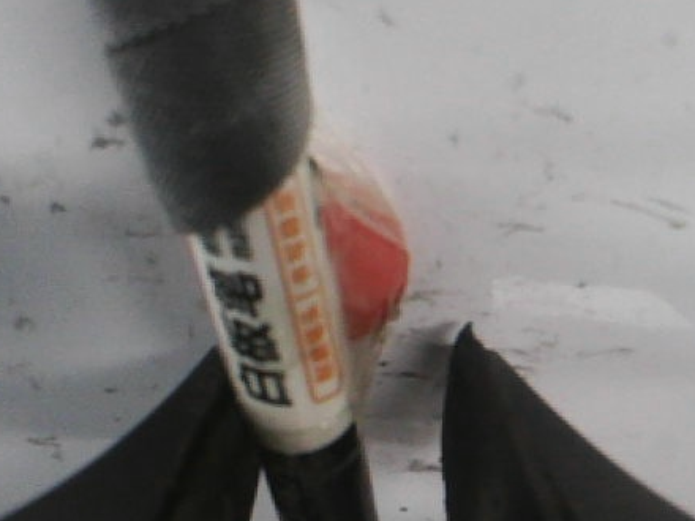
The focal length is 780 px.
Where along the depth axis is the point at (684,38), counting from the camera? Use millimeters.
~92mm

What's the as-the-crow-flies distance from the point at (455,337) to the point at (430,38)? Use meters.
~0.050m

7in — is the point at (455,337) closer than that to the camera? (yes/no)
yes

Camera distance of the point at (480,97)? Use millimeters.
~98mm

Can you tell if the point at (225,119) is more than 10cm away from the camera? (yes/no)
no

